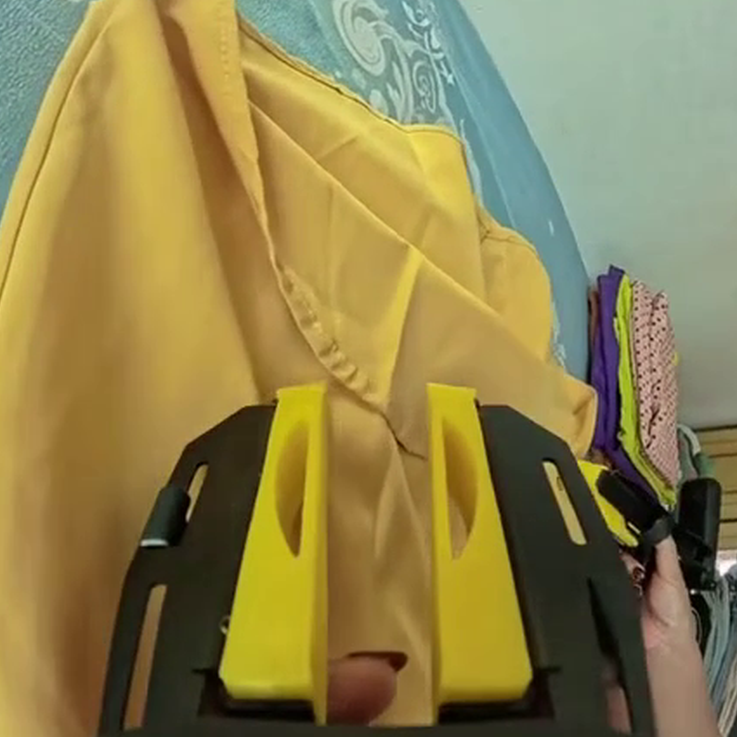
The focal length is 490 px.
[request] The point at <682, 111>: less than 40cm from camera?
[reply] No.
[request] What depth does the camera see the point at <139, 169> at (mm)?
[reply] I'd say 127mm.
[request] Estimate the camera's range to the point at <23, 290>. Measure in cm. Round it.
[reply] The depth is 9cm.
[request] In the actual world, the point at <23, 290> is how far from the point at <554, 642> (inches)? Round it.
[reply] Estimated: 5in.
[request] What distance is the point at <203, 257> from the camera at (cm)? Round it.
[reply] Roughly 15cm.
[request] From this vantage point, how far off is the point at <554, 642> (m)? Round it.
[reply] It's roughly 0.06m from the lens.
